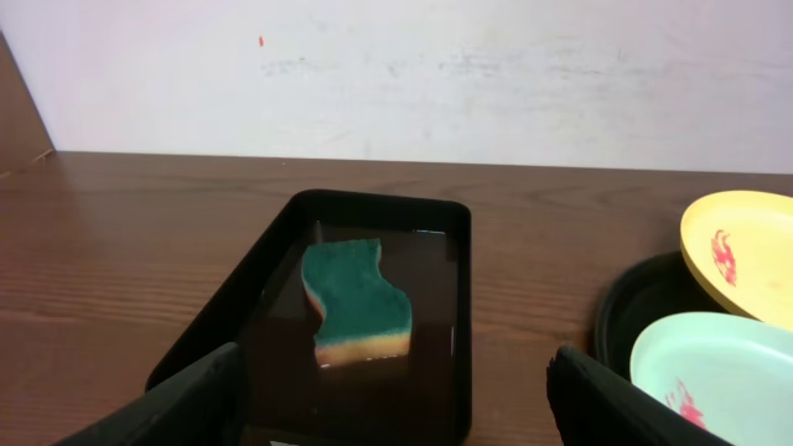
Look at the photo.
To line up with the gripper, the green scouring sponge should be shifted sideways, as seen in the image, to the right.
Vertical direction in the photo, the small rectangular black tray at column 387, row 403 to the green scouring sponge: up.
